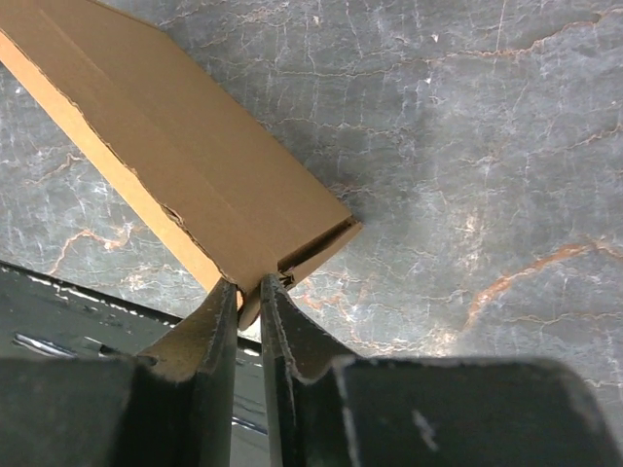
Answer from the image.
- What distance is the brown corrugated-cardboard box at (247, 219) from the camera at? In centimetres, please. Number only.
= 16.9
